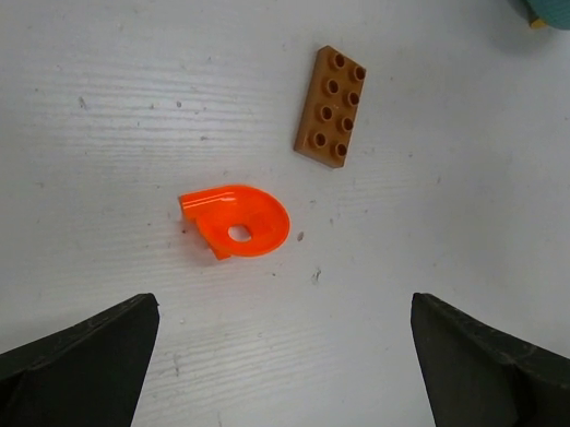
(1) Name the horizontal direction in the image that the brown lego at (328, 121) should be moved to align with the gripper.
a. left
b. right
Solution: a
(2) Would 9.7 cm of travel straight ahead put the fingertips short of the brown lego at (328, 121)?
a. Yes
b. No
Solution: a
